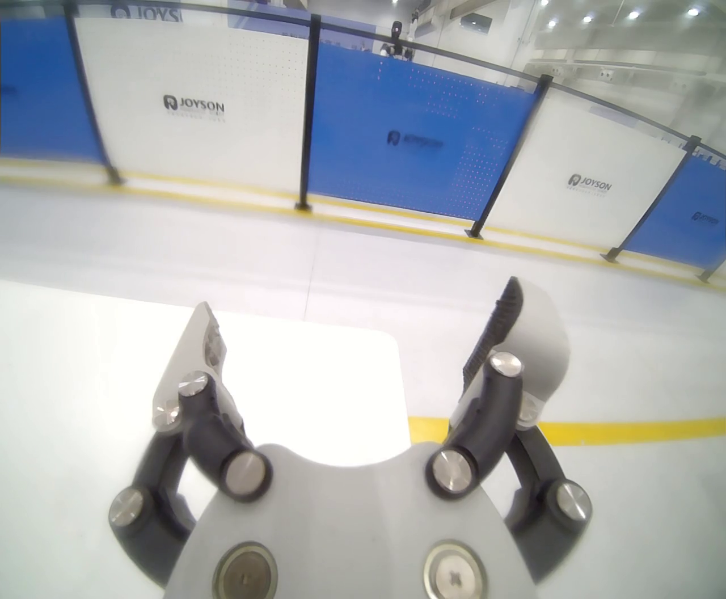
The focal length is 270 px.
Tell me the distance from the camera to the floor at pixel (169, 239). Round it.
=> The floor at pixel (169, 239) sits about 5 ft away.
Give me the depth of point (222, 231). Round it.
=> About 6 ft from the camera.
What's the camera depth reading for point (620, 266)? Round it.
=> I'd say 8 ft.
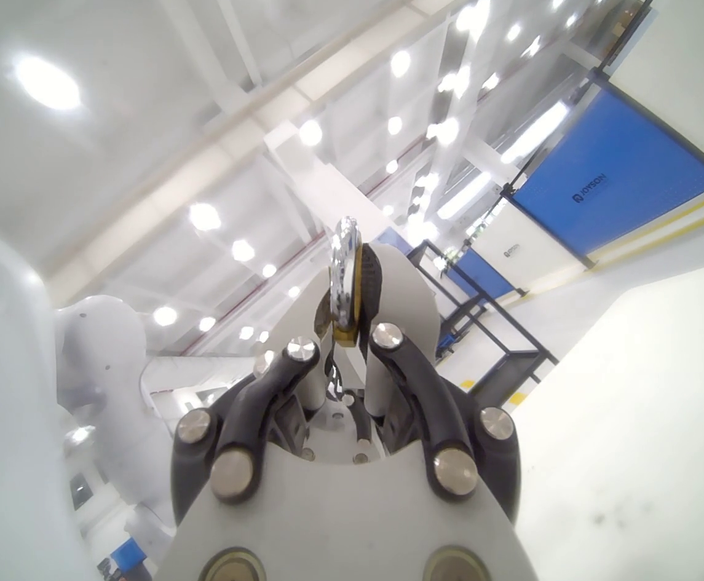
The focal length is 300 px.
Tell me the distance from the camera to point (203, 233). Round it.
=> Point (203, 233) sits about 10 ft away.
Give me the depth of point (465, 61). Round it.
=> About 10 ft from the camera.
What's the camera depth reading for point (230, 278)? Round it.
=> I'd say 14 ft.
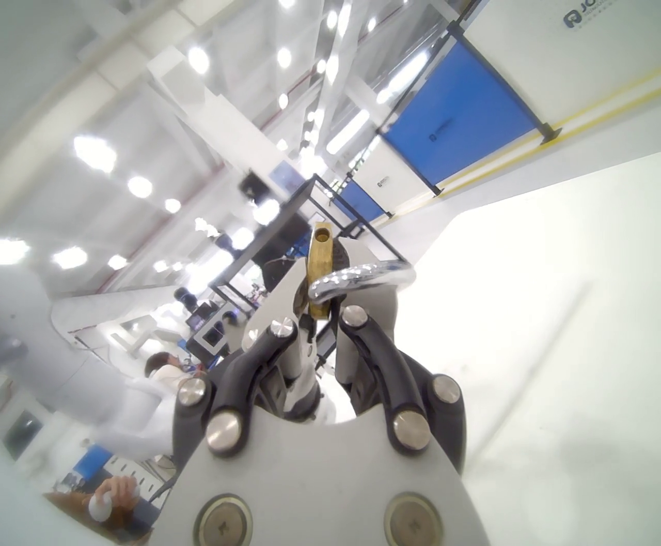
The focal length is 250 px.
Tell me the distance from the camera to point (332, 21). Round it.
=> Point (332, 21) sits about 11 ft away.
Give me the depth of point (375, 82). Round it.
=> About 15 ft from the camera.
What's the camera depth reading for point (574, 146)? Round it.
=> I'd say 5 ft.
